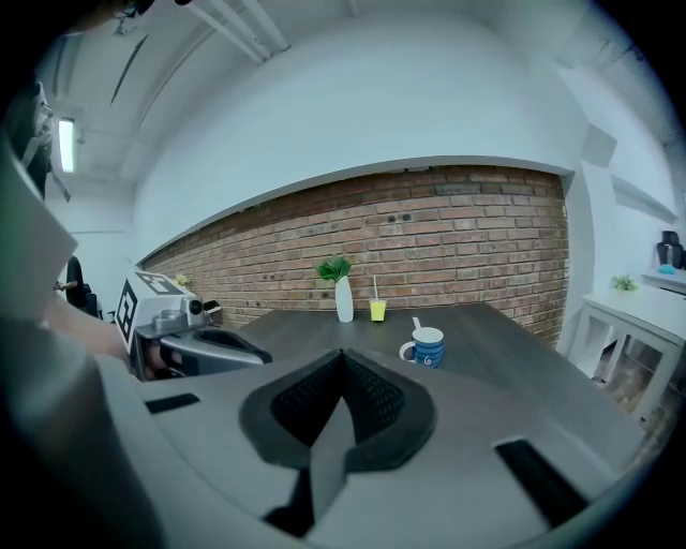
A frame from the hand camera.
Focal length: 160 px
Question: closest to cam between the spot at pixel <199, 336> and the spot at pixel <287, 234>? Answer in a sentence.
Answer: The nearer to the camera, of the spot at pixel <199, 336> and the spot at pixel <287, 234>, is the spot at pixel <199, 336>.

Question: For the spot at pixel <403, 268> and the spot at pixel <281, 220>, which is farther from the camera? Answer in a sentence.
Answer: Seen from the camera, of the spot at pixel <403, 268> and the spot at pixel <281, 220> the further one is the spot at pixel <281, 220>.

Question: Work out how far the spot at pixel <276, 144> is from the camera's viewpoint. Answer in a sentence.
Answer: From the viewpoint of this photo, the spot at pixel <276, 144> is 0.712 m away.

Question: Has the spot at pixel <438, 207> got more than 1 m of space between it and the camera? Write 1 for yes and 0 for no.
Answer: 0

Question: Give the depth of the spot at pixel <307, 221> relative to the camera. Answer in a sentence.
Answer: The spot at pixel <307, 221> sits 0.863 m from the camera.

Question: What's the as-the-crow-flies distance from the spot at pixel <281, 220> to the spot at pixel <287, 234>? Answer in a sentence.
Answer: The distance of the spot at pixel <281, 220> from the spot at pixel <287, 234> is about 0.098 m.

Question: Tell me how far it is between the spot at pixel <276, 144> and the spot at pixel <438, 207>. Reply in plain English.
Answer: Straight-line distance, the spot at pixel <276, 144> to the spot at pixel <438, 207>: 0.908 m.

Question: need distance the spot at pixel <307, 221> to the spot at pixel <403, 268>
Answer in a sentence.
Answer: The estimated distance from the spot at pixel <403, 268> to the spot at pixel <307, 221> is 0.569 m.

